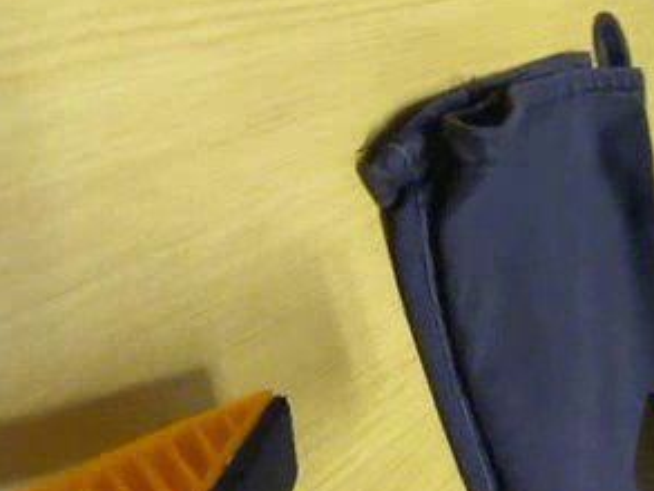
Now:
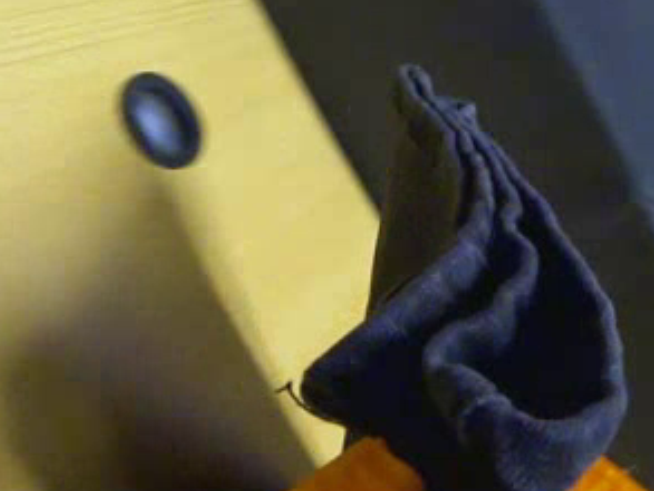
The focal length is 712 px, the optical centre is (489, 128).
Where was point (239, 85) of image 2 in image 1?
[634, 41]
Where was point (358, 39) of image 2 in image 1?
out of view
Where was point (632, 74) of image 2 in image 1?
out of view
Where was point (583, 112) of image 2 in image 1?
out of view
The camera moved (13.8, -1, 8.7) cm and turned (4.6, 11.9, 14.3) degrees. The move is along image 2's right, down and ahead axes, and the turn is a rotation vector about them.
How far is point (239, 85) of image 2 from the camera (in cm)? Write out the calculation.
Same point in image 1: (634, 41)
Lens distortion: too large to triangulate
Depth by eye ≈ 42.2 cm
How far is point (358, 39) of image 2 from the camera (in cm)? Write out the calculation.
Same point in image 1: out of view, so can't triangulate
Depth by eye ≈ 42.6 cm
